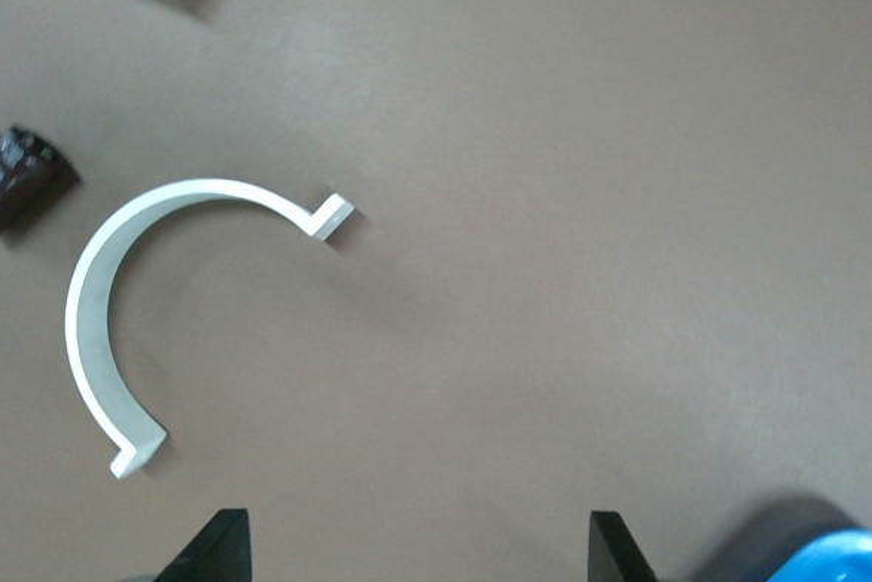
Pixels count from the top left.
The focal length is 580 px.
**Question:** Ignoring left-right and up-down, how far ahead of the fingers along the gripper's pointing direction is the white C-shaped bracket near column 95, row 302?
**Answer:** Around 15.9cm.

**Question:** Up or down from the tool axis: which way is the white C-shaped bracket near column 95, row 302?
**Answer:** Up.

